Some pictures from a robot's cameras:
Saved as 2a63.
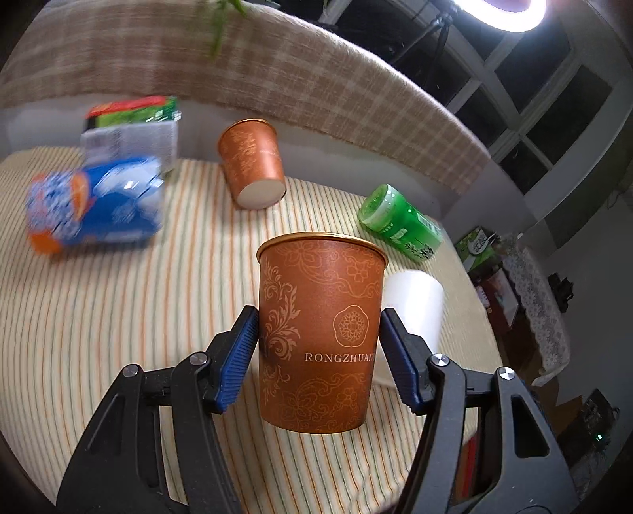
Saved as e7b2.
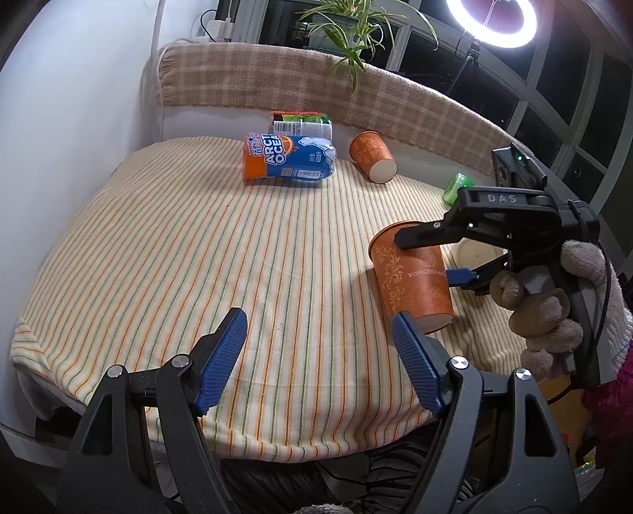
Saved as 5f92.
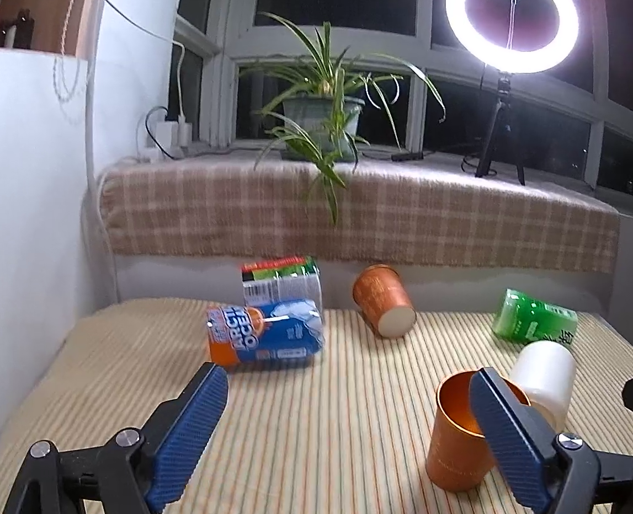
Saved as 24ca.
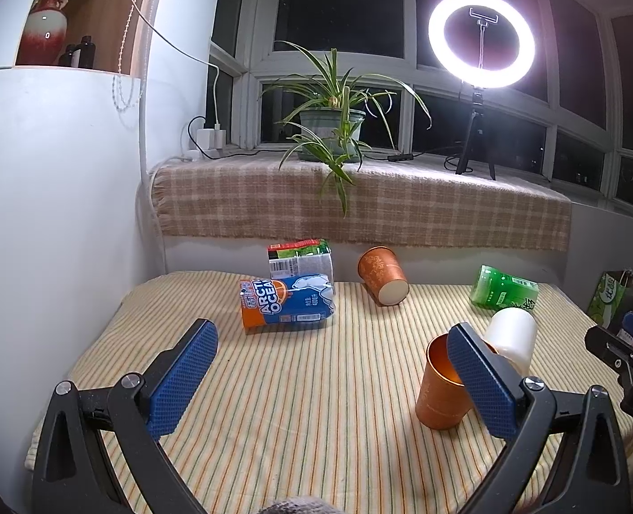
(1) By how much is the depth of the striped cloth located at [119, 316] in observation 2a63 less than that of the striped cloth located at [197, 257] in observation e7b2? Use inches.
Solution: 2.9
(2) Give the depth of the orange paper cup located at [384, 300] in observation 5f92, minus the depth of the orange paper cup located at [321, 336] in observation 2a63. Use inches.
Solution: 12.4
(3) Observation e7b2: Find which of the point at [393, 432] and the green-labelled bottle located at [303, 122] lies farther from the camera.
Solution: green-labelled bottle located at [303, 122]
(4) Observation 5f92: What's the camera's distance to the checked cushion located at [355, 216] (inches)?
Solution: 18.8
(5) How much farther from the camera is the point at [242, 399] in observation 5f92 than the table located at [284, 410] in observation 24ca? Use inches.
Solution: 2.4
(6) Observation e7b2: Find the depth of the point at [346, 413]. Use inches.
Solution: 5.6
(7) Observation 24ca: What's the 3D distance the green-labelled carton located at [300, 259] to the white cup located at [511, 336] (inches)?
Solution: 12.0
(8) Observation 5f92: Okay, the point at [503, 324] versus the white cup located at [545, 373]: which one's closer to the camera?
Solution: white cup located at [545, 373]
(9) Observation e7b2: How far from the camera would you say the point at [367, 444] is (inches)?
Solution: 5.5
